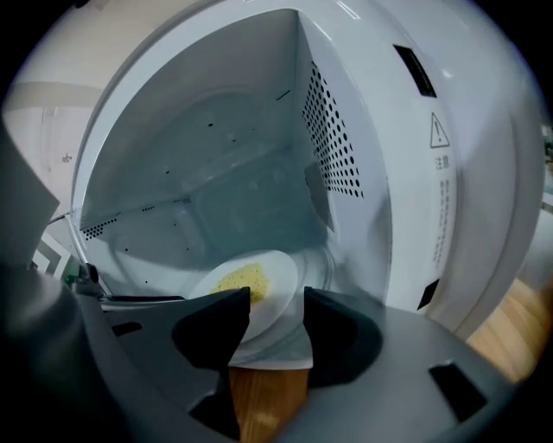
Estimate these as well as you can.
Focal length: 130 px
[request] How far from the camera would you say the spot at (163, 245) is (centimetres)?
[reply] 22.5 cm
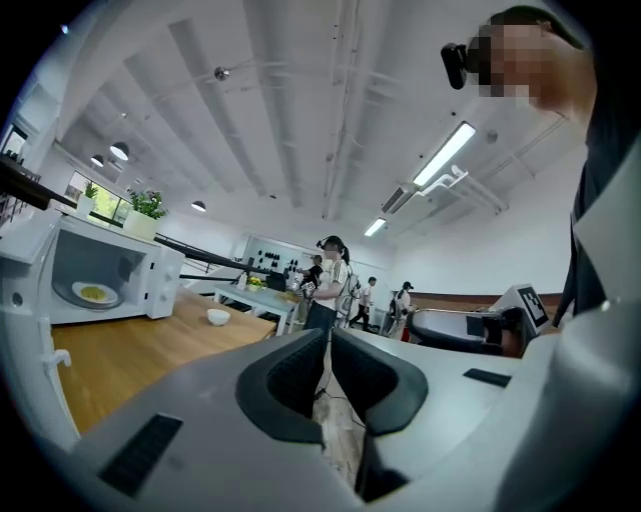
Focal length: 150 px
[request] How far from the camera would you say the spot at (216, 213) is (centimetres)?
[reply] 502.4 cm
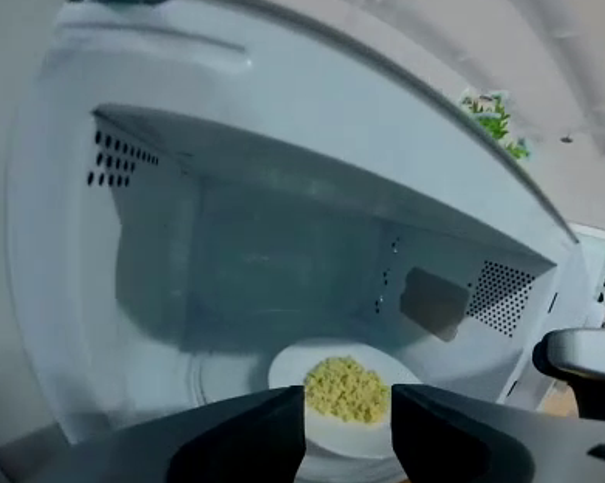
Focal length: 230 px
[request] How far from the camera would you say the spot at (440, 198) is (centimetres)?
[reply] 7.7 cm
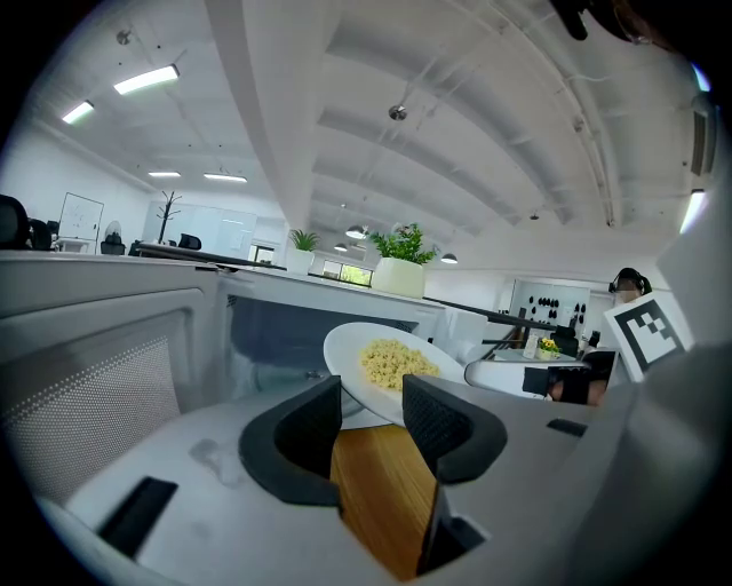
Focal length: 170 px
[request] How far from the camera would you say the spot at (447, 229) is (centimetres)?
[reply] 512.2 cm
